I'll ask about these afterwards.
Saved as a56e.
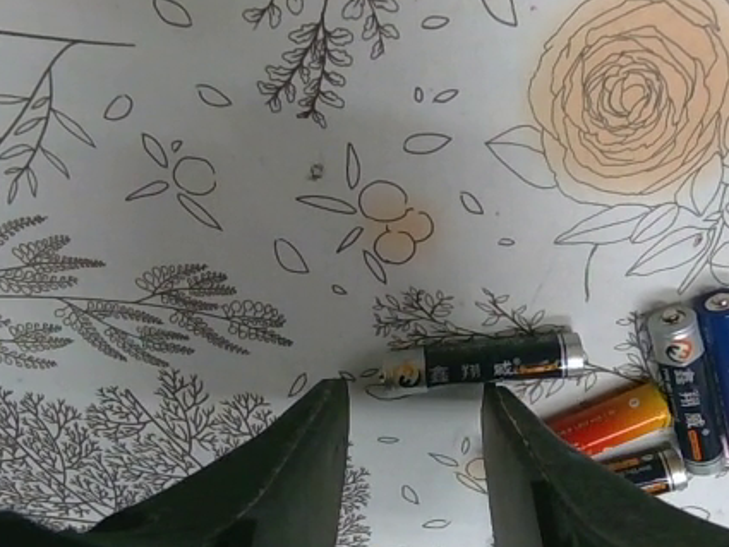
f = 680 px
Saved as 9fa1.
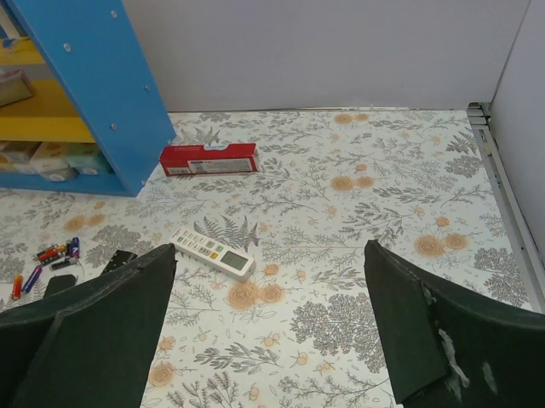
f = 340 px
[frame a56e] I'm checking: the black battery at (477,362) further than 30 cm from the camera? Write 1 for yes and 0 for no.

0

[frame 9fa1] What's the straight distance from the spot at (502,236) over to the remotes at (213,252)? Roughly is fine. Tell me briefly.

Straight line: 43 cm.

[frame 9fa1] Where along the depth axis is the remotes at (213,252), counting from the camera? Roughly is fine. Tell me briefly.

Maybe 51 cm.

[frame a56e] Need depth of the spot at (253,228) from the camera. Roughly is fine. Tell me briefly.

Looks like 14 cm.

